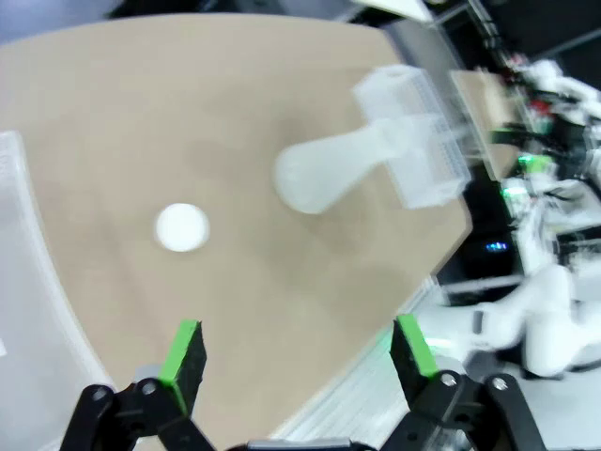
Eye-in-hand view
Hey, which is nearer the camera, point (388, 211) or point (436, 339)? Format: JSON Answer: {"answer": "point (388, 211)"}
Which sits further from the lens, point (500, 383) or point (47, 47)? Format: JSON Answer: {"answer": "point (47, 47)"}
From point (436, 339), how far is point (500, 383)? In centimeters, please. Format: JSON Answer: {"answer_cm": 77.0}
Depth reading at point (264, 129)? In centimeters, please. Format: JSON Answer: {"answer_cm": 47.1}
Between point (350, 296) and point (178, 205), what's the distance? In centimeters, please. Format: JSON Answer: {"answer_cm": 29.0}
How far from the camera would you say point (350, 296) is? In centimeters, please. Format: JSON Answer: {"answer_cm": 51.1}
